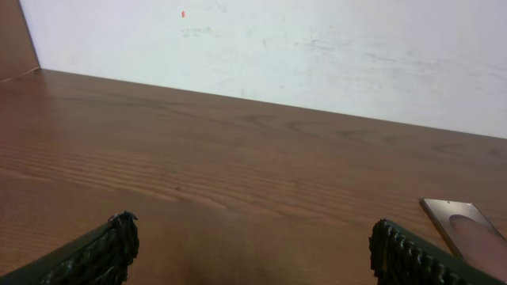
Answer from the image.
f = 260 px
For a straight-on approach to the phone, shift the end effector 0.276 m to the right and 0.180 m down.
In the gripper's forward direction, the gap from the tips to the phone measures 0.164 m.
